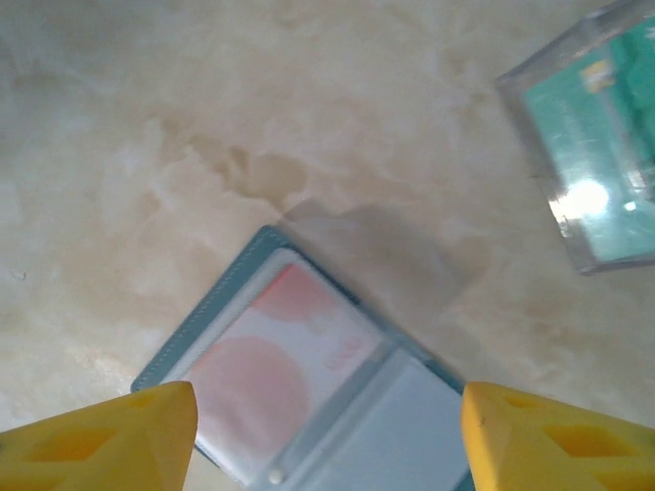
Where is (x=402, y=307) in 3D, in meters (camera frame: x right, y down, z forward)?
(0.036, 0.028, 0.195)

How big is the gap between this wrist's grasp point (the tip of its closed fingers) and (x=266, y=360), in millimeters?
93

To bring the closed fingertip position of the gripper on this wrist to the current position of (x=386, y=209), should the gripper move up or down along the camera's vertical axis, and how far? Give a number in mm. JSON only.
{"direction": "up", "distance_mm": 55}

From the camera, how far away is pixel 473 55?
19.8 cm

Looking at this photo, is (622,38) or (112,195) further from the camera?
(112,195)

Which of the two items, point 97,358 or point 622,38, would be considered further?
point 97,358

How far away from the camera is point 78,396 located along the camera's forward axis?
0.630 ft

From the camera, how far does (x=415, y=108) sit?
0.20 m

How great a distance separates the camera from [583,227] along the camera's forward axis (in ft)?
0.62

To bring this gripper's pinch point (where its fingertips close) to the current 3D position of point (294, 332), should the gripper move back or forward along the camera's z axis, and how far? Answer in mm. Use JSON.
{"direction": "forward", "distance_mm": 87}

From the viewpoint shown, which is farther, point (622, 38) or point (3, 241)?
point (3, 241)

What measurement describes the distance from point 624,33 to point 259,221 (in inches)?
6.70

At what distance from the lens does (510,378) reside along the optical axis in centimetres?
19.5

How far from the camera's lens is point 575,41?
0.560ft

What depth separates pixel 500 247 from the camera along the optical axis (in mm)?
196

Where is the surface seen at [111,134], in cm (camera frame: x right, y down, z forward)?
(-10.6, -5.6, 19.5)

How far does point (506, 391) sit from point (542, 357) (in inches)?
5.20

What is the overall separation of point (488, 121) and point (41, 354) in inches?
9.66

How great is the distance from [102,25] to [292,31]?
9.3 centimetres

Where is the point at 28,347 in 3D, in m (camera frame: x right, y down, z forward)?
(-0.145, 0.047, 0.192)

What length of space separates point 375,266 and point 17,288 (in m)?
0.17

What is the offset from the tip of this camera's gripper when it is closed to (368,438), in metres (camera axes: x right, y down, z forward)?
(0.018, 0.052, 0.091)

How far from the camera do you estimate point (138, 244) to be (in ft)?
0.64

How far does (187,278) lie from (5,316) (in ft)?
0.29

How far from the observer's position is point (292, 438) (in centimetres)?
18.1
